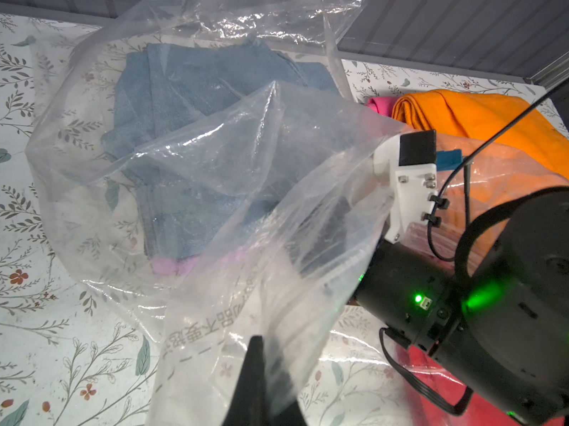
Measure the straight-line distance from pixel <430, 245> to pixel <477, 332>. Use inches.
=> The vector from pixel <430, 245> to pixel <477, 332> has a length of 2.9in.
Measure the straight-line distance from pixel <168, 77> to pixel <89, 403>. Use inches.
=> The vector from pixel <168, 77> to pixel <89, 403> has a length of 13.3in.
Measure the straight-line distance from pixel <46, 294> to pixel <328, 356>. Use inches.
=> The vector from pixel <46, 294> to pixel <328, 356> has a length of 12.2in.
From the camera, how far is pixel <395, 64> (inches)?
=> Pixel <395, 64> lies at roughly 19.5in from the camera.
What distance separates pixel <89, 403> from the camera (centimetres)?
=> The estimated depth of pixel <89, 403> from the camera is 20.6cm.
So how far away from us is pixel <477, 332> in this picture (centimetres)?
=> The distance from the camera to pixel <477, 332> is 13.5cm.
